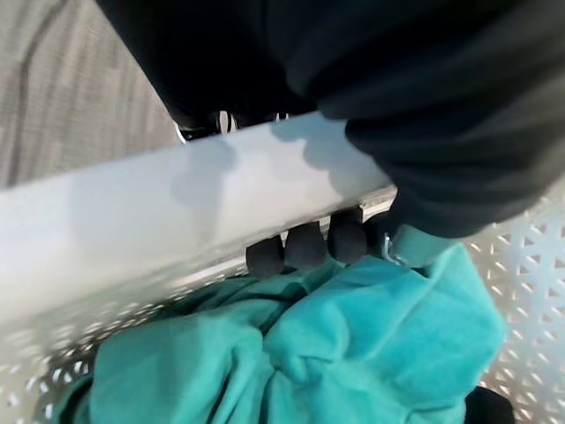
From the camera's viewpoint, the closer of the spot at [201, 254] and the spot at [153, 290] is the spot at [201, 254].
From the camera's viewpoint, the closer of the spot at [228, 402] and the spot at [132, 122] is the spot at [228, 402].
From the camera's viewpoint, the closer of the spot at [24, 72] and the spot at [493, 194] is the spot at [493, 194].
The depth of the spot at [18, 350] is 0.102 m.
A string stretched from the spot at [201, 254] to the spot at [18, 350] would measure 0.093 m.
The distance from the spot at [132, 122] to the spot at [153, 290] is 0.665 m.
